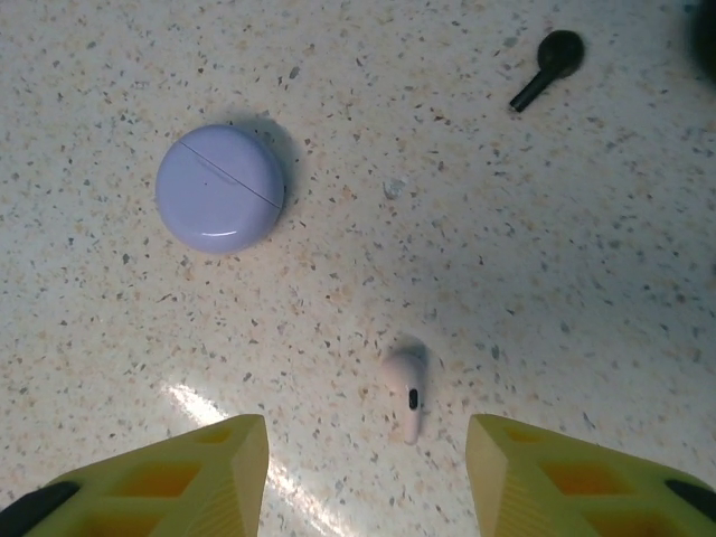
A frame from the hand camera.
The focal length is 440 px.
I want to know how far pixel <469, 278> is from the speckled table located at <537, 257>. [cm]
approx. 2.6cm
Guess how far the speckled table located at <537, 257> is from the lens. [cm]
approx. 16.1cm
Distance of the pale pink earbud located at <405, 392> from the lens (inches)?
approx. 6.3in
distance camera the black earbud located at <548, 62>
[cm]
approx. 15.6cm
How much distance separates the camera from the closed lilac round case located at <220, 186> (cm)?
approx. 16.0cm
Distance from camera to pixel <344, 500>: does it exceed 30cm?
no
